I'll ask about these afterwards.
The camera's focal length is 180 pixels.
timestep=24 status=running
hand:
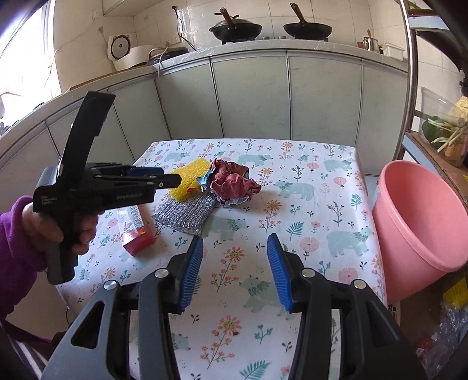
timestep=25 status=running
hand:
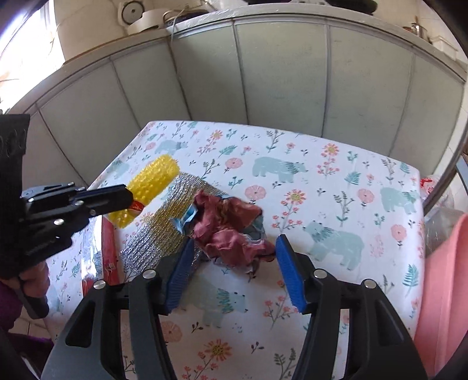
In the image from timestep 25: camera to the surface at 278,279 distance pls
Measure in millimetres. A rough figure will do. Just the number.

137

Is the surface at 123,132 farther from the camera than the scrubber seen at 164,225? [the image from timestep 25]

yes

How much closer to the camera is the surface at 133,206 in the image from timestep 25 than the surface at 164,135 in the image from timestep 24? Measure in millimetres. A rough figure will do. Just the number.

934

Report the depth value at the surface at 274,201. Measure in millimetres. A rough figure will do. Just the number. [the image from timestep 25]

188

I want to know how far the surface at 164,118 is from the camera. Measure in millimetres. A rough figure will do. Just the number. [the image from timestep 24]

1032

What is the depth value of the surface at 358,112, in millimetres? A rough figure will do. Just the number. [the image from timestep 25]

614

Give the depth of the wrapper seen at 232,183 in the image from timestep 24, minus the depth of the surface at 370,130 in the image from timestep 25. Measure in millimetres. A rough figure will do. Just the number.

-416

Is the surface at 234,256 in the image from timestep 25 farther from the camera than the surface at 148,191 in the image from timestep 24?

no

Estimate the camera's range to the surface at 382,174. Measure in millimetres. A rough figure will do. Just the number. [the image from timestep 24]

199

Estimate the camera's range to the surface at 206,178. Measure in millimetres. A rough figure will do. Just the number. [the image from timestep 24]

239

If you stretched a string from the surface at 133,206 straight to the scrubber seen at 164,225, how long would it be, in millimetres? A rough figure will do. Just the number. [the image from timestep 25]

49

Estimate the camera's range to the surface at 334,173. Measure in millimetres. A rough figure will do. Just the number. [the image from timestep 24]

282

